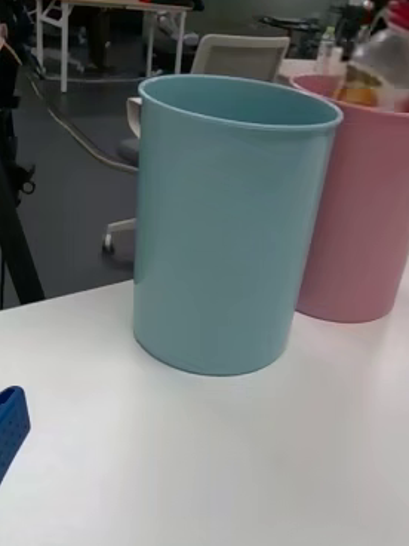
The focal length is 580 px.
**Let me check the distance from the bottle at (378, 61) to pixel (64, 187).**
approximately 256.6 centimeters

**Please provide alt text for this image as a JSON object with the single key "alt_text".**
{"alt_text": "A teal bin in front of a pink bin on a white tabletop, with an office area behind them."}

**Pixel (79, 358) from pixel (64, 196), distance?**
approximately 245.9 centimeters

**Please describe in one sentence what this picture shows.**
A teal bin and a pink bin stand on a white table, with a clear container partly visible above the pink one and an office chair in the background.

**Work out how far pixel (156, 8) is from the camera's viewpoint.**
approximately 417.6 centimeters

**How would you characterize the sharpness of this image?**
The image is somewhat soft and lacks fine detail.

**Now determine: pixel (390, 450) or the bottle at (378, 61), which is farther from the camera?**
the bottle at (378, 61)

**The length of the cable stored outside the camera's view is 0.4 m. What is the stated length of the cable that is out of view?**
The stated length of the cable is 0.4 m.

